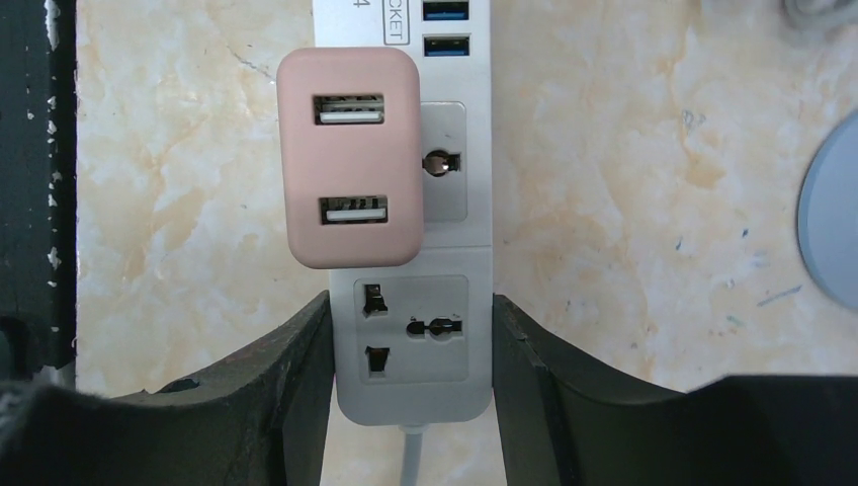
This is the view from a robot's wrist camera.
Operator: Quick check: the round blue socket or the white power strip, which is closer to the claw? Format: JSON
Robot: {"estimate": "white power strip"}
